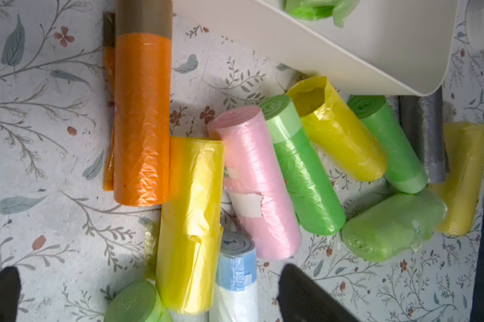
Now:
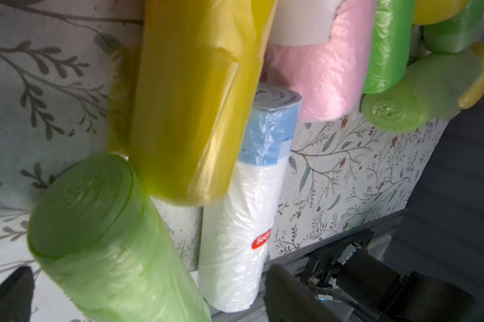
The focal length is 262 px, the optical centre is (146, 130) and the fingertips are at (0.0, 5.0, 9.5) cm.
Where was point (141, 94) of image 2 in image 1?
[160, 250]
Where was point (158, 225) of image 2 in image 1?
out of view
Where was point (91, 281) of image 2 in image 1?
out of view
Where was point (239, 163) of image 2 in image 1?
[221, 288]
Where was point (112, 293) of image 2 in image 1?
out of view
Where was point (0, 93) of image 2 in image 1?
[96, 250]
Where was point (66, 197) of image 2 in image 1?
[123, 305]
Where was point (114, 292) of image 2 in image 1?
out of view
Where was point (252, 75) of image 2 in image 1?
[212, 243]
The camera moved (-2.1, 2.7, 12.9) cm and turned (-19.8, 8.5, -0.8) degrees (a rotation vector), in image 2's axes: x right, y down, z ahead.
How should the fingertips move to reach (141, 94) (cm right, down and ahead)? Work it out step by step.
Match in image 1: (160, 250)
Lens distortion: small, but non-square pixels can throw off triangulation
Estimated depth: about 10.6 cm
Right of the camera = (x - centre x) * depth / focal length = (141 - 146) * 10.6 / 262 = -0.2 cm
Down from the camera = (y - centre y) * depth / focal length = (94 - 130) * 10.6 / 262 = -1.5 cm
Offset = (right, down, depth) - fingertips = (-0.2, -1.5, 10.6) - (0.0, 5.0, 9.5) = (-0.2, -6.5, 1.1) cm
Between the fingers? no
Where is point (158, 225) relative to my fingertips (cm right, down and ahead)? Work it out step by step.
Match in image 1: out of view, so can't triangulate
Estimated depth: about 11.1 cm
Right of the camera: about 0.5 cm
Down from the camera: about 3.8 cm
Offset = (right, down, depth) - fingertips = (0.5, 3.8, 11.1) - (0.0, 5.0, 9.5) = (0.5, -1.2, 1.6) cm
Between the fingers? no
